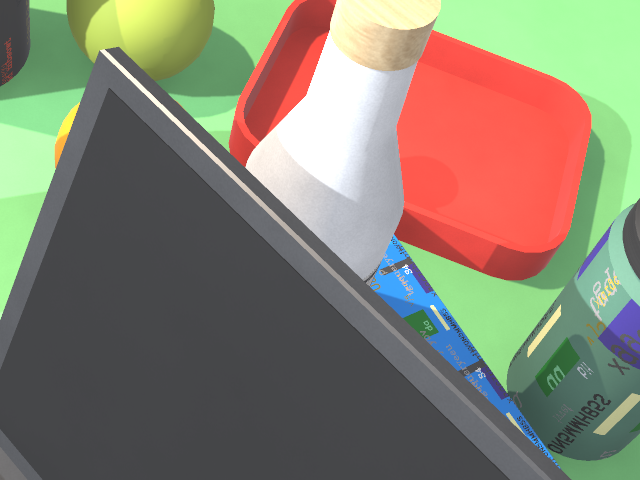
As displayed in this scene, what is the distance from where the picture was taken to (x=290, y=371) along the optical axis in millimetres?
312

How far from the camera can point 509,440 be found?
27.3 cm

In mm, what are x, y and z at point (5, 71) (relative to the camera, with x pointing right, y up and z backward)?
(-164, 88, -537)

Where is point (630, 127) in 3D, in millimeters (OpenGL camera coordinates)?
(192, 70, -635)

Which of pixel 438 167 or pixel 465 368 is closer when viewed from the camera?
pixel 465 368

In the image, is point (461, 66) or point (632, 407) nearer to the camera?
point (632, 407)

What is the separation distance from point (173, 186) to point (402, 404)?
3.86 inches

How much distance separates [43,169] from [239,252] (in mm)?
247

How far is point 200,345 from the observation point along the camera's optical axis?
0.333 meters

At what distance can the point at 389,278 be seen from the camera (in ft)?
1.568

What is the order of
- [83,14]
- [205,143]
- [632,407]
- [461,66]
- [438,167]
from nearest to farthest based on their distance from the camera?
[205,143]
[632,407]
[83,14]
[438,167]
[461,66]

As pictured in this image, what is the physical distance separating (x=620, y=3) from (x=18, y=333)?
49.1 cm

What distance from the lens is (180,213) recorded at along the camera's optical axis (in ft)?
1.053

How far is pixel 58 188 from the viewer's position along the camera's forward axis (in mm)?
354

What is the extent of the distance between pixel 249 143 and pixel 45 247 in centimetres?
18.1

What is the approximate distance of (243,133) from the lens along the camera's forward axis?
1.742 feet

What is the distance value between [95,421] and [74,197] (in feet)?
0.283

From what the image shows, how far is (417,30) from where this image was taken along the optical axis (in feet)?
0.973

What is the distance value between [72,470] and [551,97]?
1.191ft

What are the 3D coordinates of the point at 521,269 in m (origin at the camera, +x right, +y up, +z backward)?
(0.106, -0.015, -0.538)

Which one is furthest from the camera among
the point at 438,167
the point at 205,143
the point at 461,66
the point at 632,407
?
the point at 461,66

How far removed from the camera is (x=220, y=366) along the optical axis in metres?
0.330
